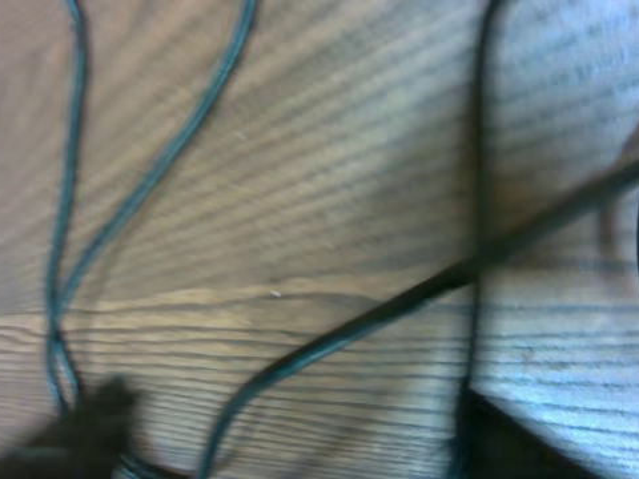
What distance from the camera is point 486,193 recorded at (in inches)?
4.96

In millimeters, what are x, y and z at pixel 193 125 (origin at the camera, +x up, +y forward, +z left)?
(44, 163, 48)

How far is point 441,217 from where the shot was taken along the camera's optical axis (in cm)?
13.3

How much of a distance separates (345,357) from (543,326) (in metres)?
0.064

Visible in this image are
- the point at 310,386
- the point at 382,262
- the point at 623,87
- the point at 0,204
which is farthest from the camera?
the point at 0,204

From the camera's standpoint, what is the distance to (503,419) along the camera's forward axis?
7.9 centimetres

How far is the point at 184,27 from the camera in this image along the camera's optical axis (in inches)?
6.19

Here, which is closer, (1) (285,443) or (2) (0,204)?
(1) (285,443)

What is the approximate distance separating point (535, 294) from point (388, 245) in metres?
0.045

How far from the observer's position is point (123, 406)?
88 mm

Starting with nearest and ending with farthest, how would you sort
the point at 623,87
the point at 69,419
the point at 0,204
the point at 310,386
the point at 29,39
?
the point at 69,419, the point at 623,87, the point at 310,386, the point at 29,39, the point at 0,204

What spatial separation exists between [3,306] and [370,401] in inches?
8.71

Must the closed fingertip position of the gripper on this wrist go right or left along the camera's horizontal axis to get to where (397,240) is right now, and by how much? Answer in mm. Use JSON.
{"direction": "right", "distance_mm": 30}

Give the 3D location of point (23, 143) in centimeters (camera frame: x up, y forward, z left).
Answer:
(4.8, 20.7, 14.8)

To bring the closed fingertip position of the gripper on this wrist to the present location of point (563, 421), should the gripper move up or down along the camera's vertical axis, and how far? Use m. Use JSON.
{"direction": "down", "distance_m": 0.019}

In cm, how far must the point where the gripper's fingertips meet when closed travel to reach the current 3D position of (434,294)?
6.2

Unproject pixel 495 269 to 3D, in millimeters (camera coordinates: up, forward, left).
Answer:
(-9, 129, -52)

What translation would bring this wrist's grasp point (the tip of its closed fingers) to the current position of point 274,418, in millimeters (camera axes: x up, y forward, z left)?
(-38, 79, 13)

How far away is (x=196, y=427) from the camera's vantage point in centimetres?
19.4

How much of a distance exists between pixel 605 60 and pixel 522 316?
7.0 centimetres

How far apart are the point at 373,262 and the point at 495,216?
40 mm

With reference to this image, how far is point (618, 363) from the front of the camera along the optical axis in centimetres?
12.1

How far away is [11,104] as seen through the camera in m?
0.206

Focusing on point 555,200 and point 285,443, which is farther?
point 285,443

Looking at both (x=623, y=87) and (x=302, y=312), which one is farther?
(x=302, y=312)

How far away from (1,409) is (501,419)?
309 mm

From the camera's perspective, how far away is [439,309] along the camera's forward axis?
138 millimetres
